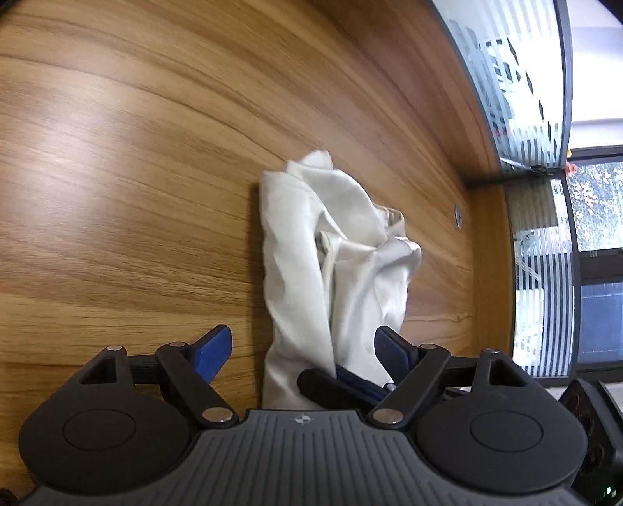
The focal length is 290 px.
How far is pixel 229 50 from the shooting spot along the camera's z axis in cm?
19.3

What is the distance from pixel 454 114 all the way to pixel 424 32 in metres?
0.23

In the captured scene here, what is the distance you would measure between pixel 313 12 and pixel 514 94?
41.3cm

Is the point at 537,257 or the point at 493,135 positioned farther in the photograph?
the point at 537,257

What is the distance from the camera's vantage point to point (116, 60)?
12.5cm

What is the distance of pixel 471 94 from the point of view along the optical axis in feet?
1.35

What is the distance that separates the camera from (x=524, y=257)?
69.5cm

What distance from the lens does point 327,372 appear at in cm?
17.7

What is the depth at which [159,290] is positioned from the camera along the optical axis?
15.3cm

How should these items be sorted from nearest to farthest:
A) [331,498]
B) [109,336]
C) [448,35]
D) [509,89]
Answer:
[331,498] → [109,336] → [448,35] → [509,89]

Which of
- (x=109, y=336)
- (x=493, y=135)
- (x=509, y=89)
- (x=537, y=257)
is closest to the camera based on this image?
(x=109, y=336)

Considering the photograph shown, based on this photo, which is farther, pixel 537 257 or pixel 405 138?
pixel 537 257

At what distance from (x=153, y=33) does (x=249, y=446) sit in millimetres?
247

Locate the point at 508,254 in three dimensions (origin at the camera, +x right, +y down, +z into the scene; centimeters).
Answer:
(61.0, -1.8, 72.0)

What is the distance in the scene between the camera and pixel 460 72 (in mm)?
361

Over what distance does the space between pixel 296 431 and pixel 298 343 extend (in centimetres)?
12.4

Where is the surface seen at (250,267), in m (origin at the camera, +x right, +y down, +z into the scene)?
(-0.039, 0.005, 0.203)

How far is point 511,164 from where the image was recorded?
2.152 feet

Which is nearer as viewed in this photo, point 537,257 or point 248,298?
point 248,298

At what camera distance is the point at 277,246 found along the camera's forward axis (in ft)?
0.61

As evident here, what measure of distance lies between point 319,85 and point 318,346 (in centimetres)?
26.7

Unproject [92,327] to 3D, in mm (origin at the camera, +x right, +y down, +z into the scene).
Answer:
(-114, 36, 121)

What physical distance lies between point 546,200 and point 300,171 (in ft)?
2.87
